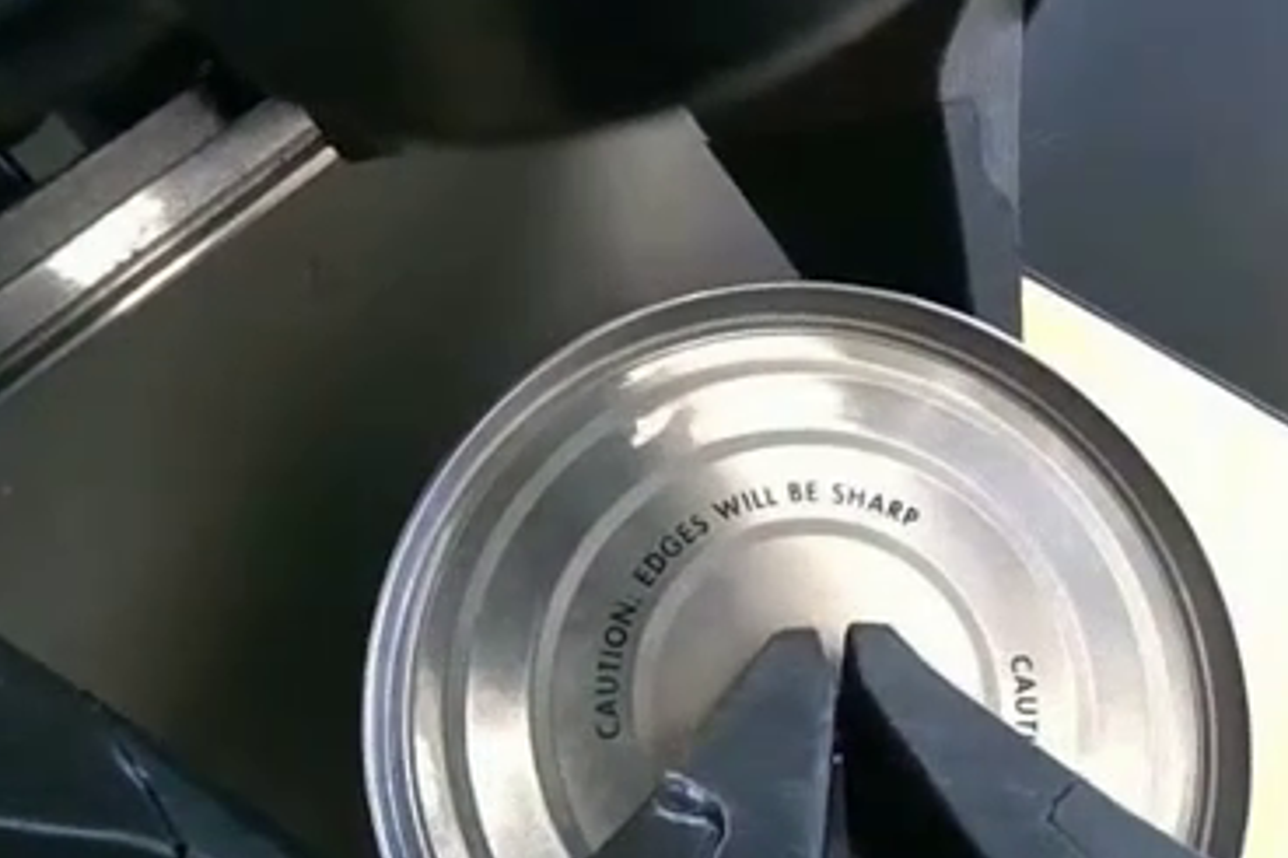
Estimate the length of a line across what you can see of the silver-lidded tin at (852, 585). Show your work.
Real size: about 8.2 cm
Edges: (375, 628), (1197, 554)
Size in pixels = sqrt((1197 - 375)^2 + (628 - 554)^2) = 825 px
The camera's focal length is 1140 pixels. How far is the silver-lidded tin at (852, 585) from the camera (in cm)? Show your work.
Distance = focal length * real size / size in pixels = 1140 * 8.2 / 825 = 11.3 cm
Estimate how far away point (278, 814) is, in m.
0.16
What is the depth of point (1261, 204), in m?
0.21
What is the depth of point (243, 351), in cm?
17.3
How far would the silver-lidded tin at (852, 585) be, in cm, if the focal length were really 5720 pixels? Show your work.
Distance = focal length * real size / size in pixels = 5720 * 8.2 / 825 = 56.9 cm
